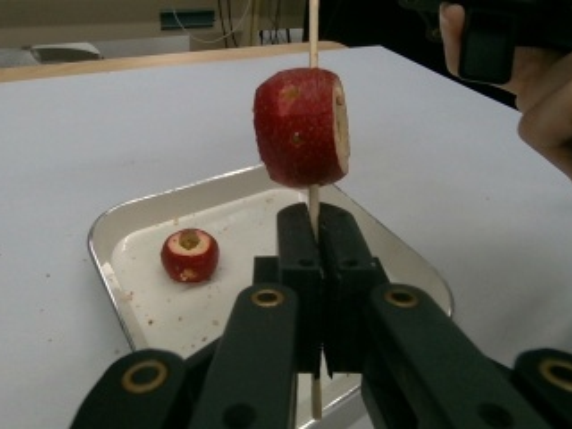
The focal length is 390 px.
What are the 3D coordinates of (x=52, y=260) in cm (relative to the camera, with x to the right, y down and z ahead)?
(-12.5, 2.4, 20.2)

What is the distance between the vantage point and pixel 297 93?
0.073m

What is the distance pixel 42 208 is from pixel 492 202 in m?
0.313

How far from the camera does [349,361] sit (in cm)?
7.6

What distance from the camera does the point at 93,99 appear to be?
0.346 m

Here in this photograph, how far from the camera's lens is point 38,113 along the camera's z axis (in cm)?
31.6

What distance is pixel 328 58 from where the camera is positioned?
0.520m

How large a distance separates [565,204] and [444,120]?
143mm

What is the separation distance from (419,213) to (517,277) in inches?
2.82

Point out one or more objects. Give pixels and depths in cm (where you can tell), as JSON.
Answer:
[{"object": "metal tray", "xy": [104, 242], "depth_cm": 20.3}, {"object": "small cored fruit", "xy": [190, 252], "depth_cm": 19.0}, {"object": "thin wooden skewer", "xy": [313, 34]}]

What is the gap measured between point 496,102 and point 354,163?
0.255 m

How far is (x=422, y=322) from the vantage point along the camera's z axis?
62 mm

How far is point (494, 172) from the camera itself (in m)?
0.336

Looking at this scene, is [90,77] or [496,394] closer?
[496,394]

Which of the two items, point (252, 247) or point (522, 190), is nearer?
point (252, 247)

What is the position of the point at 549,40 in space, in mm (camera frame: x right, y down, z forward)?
(94, -62, 141)

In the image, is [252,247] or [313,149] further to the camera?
[252,247]

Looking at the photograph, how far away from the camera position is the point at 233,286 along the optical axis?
7.91 inches
